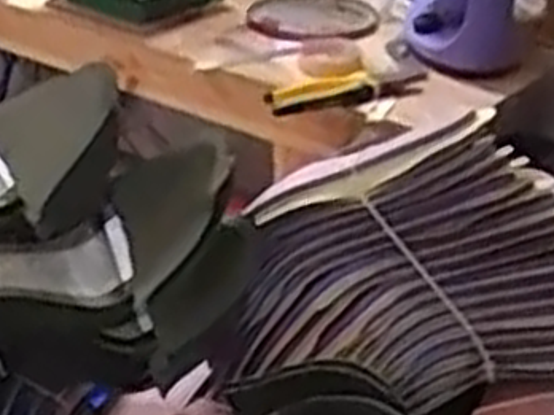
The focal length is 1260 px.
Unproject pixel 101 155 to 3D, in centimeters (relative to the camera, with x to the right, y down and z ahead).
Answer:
(-11.4, -3.4, 81.7)

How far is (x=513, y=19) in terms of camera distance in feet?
5.575

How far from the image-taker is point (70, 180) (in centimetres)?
81.2

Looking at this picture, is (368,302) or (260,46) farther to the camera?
(260,46)

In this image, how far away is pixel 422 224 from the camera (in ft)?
2.670

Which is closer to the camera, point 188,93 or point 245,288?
point 245,288

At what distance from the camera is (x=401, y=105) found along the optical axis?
157.4cm

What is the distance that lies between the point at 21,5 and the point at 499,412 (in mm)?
1307

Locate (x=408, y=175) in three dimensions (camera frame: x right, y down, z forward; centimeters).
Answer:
(8.1, -1.9, 78.3)

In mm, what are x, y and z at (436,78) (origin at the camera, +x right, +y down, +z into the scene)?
(201, -161, 1614)

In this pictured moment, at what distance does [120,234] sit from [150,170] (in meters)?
0.048

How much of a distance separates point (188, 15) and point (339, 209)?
103.7 cm

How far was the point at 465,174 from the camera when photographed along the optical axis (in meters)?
0.799

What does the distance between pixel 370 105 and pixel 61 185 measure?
803 millimetres

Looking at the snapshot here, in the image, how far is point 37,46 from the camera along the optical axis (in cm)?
187.4

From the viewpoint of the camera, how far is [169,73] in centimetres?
175.3

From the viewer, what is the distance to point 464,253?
2.675ft

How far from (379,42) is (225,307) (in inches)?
39.58

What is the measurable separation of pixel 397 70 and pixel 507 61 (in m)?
0.190

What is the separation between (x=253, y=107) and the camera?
165.5 cm
